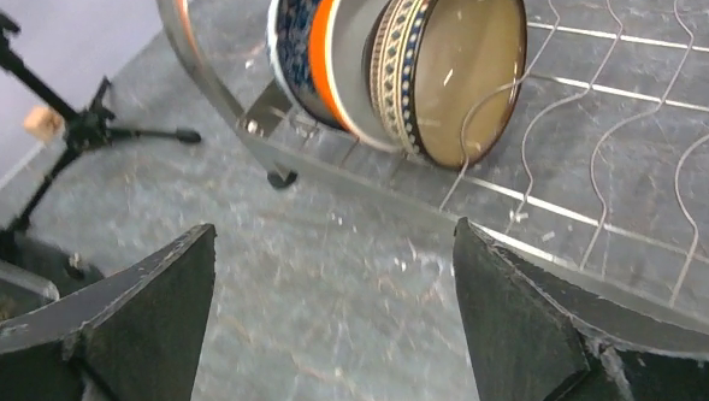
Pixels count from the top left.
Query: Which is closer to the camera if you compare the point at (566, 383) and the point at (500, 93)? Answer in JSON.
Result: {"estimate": "point at (566, 383)"}
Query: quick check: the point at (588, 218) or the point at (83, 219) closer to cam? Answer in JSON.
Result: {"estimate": "point at (588, 218)"}
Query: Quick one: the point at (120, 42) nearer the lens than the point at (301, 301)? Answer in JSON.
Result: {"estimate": false}
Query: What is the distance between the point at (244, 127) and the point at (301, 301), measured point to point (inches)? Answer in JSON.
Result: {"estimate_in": 4.8}
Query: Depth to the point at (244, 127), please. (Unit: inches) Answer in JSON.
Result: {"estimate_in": 13.7}
